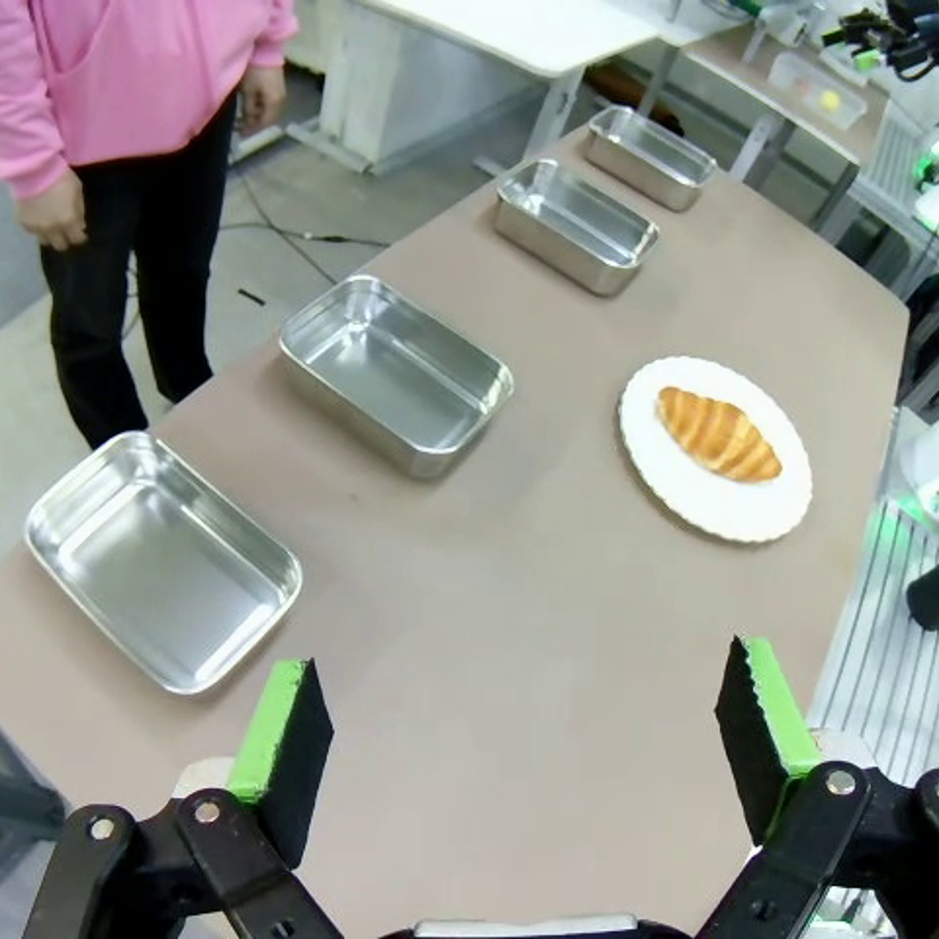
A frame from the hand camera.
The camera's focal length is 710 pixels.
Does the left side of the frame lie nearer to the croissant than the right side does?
no
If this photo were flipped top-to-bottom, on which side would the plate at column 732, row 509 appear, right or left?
right
